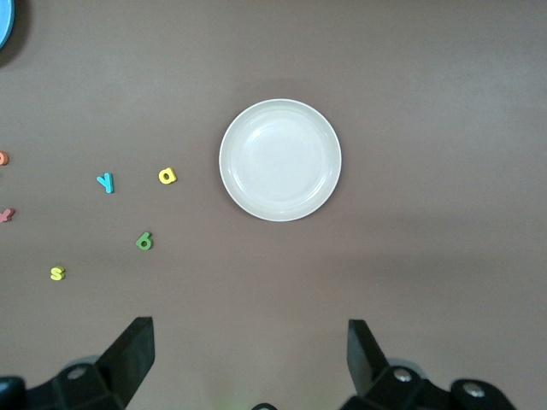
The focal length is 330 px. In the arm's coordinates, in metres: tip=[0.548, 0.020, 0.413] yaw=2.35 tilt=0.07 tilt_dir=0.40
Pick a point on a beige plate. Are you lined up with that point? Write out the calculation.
Beige plate: at (281, 159)
Spot straight below the gripper: (272, 198)
Offset right in the picture: about 0.016 m
Offset up in the picture: about 0.066 m
Picture right, in the arm's axes = (cos(yaw), sin(yaw)) = (cos(2.35), sin(2.35)) = (-0.703, 0.711)
Picture up, in the arm's axes = (-sin(yaw), cos(yaw)) = (-0.711, -0.703)
Move = offset right * picture right + offset up * picture up = 0.016 * (-0.703, 0.711) + 0.066 * (-0.711, -0.703) = (-0.058, -0.035) m
New position = tip + move = (0.548, 0.020) + (-0.058, -0.035) = (0.490, -0.015) m
Length of the move = sqrt((-0.058)^2 + (-0.035)^2) = 0.068 m
Lined up (within 0.02 m)? 0.068 >= 0.02, so no
